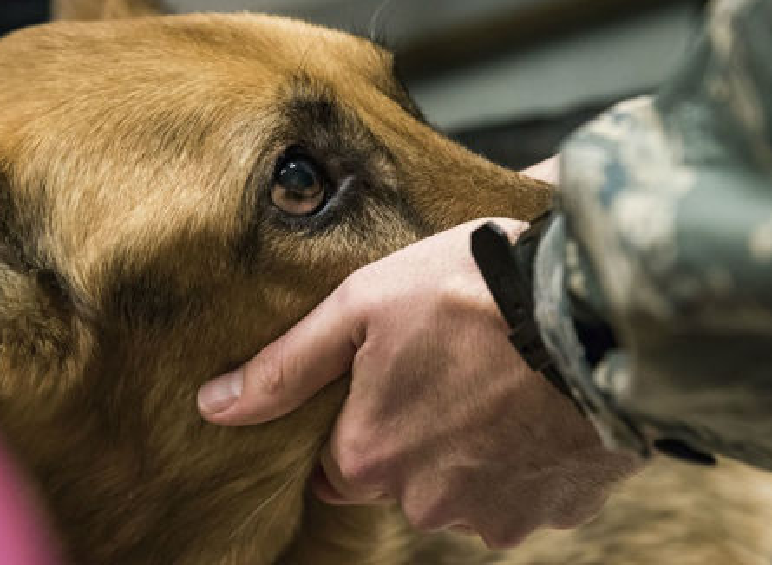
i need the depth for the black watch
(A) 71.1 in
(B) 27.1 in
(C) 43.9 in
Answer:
B
